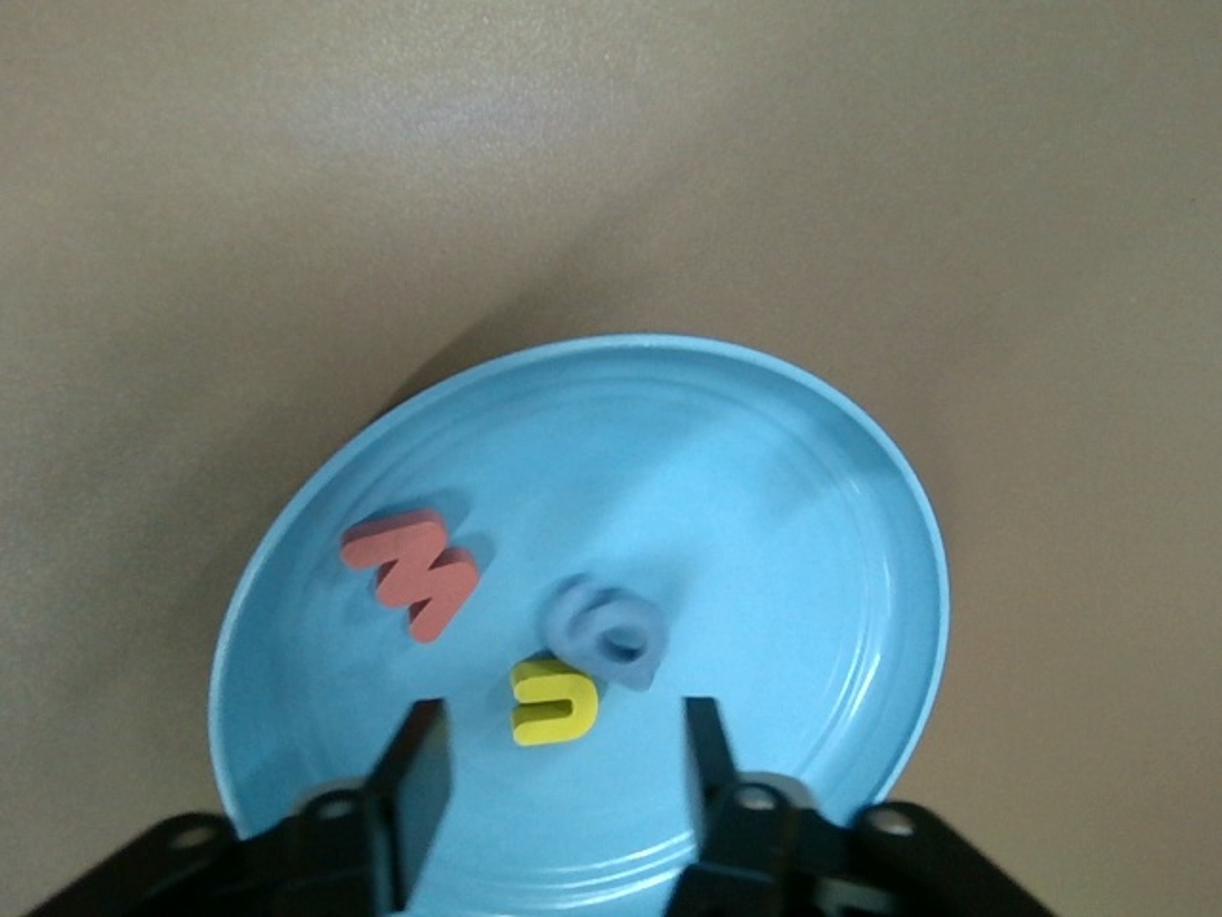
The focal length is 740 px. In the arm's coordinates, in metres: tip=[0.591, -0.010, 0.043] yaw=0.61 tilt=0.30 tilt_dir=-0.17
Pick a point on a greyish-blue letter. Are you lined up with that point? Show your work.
Greyish-blue letter: pixel (606, 627)
Where the gripper would land: (539, 628)
Offset right in the picture: about 0.019 m
Offset up in the picture: about -0.001 m
Picture right, in the arm's axes = (cos(yaw), sin(yaw)) = (cos(0.61), sin(0.61)) = (0.820, 0.573)
Picture up, in the arm's axes = (-sin(yaw), cos(yaw)) = (-0.573, 0.820)
Move = offset right * picture right + offset up * picture up = 0.019 * (0.820, 0.573) + (-0.001) * (-0.573, 0.820) = (0.016, 0.010) m
Goal = tip + move = (0.591, -0.010) + (0.016, 0.010) = (0.607, 0.000) m
Distance to move = sqrt(0.016^2 + 0.010^2) = 0.019 m
Lined up (within 0.02 m)? 0.019 < 0.02, so yes
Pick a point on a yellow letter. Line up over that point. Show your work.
Yellow letter: pixel (554, 703)
Where the gripper would land: (539, 628)
Offset right in the picture: about 0.003 m
Offset up in the picture: about -0.023 m
Picture right, in the arm's axes = (cos(yaw), sin(yaw)) = (cos(0.61), sin(0.61)) = (0.820, 0.573)
Picture up, in the arm's axes = (-sin(yaw), cos(yaw)) = (-0.573, 0.820)
Move = offset right * picture right + offset up * picture up = 0.003 * (0.820, 0.573) + (-0.023) * (-0.573, 0.820) = (0.016, -0.017) m
Goal = tip + move = (0.591, -0.010) + (0.016, -0.017) = (0.607, -0.027) m
Distance to move = sqrt(0.016^2 + (-0.017)^2) = 0.023 m
Already lined up (within 0.02 m)? 0.023 >= 0.02, so no
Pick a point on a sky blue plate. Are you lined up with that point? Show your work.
Sky blue plate: pixel (823, 495)
Where the gripper would land: (539, 628)
Offset right in the picture: about 0.080 m
Offset up in the picture: about 0.034 m
Picture right, in the arm's axes = (cos(yaw), sin(yaw)) = (cos(0.61), sin(0.61)) = (0.820, 0.573)
Picture up, in the arm's axes = (-sin(yaw), cos(yaw)) = (-0.573, 0.820)
Move = offset right * picture right + offset up * picture up = 0.080 * (0.820, 0.573) + 0.034 * (-0.573, 0.820) = (0.046, 0.074) m
Goal = tip + move = (0.591, -0.010) + (0.046, 0.074) = (0.637, 0.064) m
Distance to move = sqrt(0.046^2 + 0.074^2) = 0.087 m
Lined up (within 0.02 m)? 0.087 >= 0.02, so no
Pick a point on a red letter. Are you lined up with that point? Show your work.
Red letter: pixel (413, 572)
Where the gripper would land: (539, 628)
Offset right in the picture: about -0.032 m
Offset up in the picture: about 0.025 m
Picture right, in the arm's axes = (cos(yaw), sin(yaw)) = (cos(0.61), sin(0.61)) = (0.820, 0.573)
Picture up, in the arm's axes = (-sin(yaw), cos(yaw)) = (-0.573, 0.820)
Move = offset right * picture right + offset up * picture up = -0.032 * (0.820, 0.573) + 0.025 * (-0.573, 0.820) = (-0.041, 0.002) m
Goal = tip + move = (0.591, -0.010) + (-0.041, 0.002) = (0.550, -0.008) m
Distance to move = sqrt((-0.041)^2 + 0.002^2) = 0.041 m
Lined up (within 0.02 m)? 0.041 >= 0.02, so no
